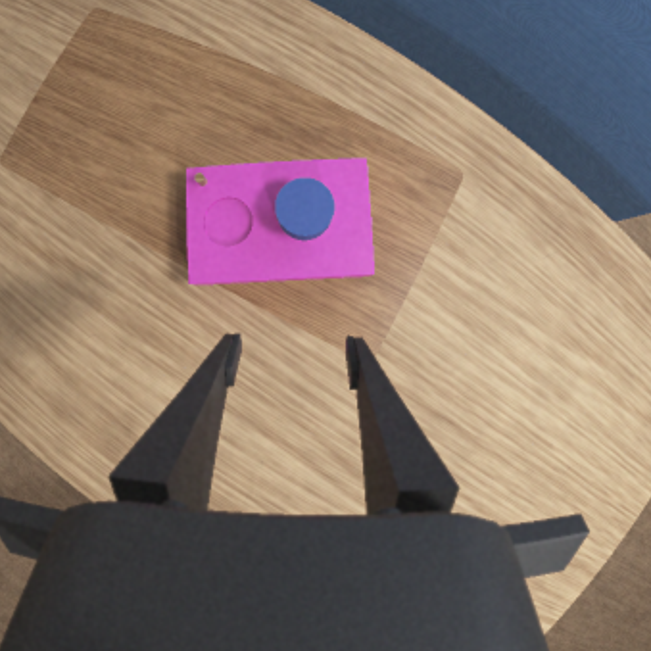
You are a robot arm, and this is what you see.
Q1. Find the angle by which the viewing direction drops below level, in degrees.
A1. 85

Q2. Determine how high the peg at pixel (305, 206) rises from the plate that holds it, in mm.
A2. 30

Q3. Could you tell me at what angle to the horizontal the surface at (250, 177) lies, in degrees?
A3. 0

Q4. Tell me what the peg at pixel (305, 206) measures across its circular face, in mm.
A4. 45

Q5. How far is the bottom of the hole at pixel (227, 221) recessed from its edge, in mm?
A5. 6

